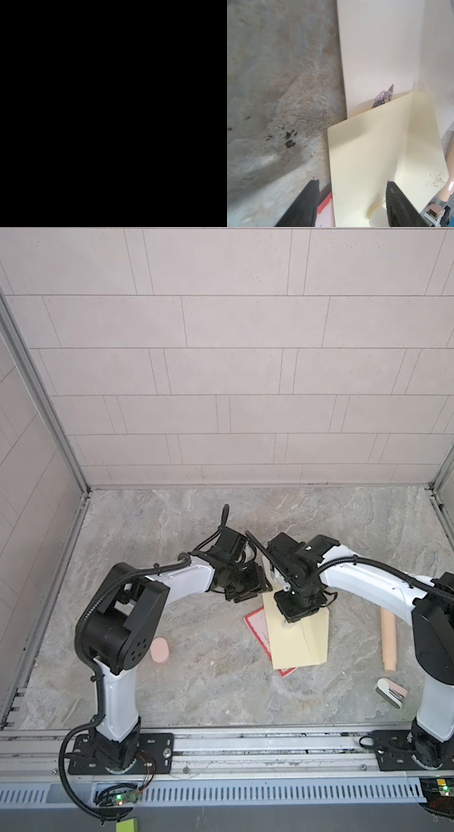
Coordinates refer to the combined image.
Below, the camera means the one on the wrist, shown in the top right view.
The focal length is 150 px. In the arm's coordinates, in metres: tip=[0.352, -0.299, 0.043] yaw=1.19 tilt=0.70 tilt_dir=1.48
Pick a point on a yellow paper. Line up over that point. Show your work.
Yellow paper: pixel (366, 156)
Going straight down, the gripper lands at: (325, 161)
Gap right in the picture ≈ 0.041 m
Gap up in the picture ≈ -0.011 m (measured in the arm's xy plane; from this camera angle, the point appears above the landing spot)
Picture right, in the arm's axes = (cos(yaw), sin(yaw)) = (cos(1.19), sin(1.19)) = (0.372, 0.928)
Picture up, in the arm's axes = (-sin(yaw), cos(yaw)) = (-0.928, 0.372)
Move = gap right * picture right + gap up * picture up = 0.041 * (0.372, 0.928) + (-0.011) * (-0.928, 0.372) = (0.025, 0.034) m
Target = tip + move = (0.352, -0.299) + (0.025, 0.034) = (0.377, -0.265) m
Distance to move = sqrt(0.025^2 + 0.034^2) = 0.042 m
Lined up before moving (within 0.02 m)? 0.042 >= 0.02, so no
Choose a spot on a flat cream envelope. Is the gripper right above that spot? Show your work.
Flat cream envelope: pixel (377, 40)
Going straight down, the gripper lands at: (325, 161)
Gap right in the picture ≈ 0.050 m
Gap up in the picture ≈ 0.087 m
Picture right, in the arm's axes = (cos(yaw), sin(yaw)) = (cos(1.19), sin(1.19)) = (0.372, 0.928)
Picture up, in the arm's axes = (-sin(yaw), cos(yaw)) = (-0.928, 0.372)
Move = gap right * picture right + gap up * picture up = 0.050 * (0.372, 0.928) + 0.087 * (-0.928, 0.372) = (-0.062, 0.079) m
Target = tip + move = (0.352, -0.299) + (-0.062, 0.079) = (0.290, -0.220) m
Distance to move = sqrt((-0.062)^2 + 0.079^2) = 0.100 m
Lined up (within 0.02 m)? 0.100 >= 0.02, so no
